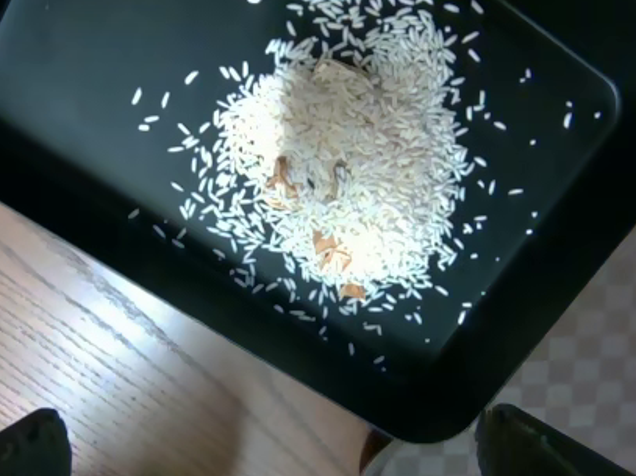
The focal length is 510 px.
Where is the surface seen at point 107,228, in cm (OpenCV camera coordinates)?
(-9.4, -0.4, 21.8)

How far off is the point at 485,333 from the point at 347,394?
0.070 m

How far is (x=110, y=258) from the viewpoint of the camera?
198 mm

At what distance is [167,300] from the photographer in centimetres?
19.8

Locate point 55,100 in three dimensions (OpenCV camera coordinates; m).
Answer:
(-0.115, -0.060, 0.214)

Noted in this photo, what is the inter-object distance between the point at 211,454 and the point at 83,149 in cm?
16.5

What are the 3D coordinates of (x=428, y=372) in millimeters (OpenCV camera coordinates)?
(53, 66, 251)

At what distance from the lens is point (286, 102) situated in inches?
8.64

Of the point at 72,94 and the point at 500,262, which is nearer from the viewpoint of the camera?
the point at 72,94

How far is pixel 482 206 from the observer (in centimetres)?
23.9

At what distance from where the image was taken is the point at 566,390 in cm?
26.1

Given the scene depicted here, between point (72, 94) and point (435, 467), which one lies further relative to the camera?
point (435, 467)

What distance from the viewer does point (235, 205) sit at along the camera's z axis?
22.8cm

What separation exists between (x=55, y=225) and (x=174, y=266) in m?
0.054

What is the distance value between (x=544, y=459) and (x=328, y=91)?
17.3 centimetres

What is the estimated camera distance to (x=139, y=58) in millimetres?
213

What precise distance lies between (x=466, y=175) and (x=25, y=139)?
0.197 meters

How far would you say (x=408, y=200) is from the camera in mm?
232

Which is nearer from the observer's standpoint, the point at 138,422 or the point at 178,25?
the point at 178,25

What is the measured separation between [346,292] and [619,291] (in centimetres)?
13.0

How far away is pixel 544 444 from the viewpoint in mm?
79
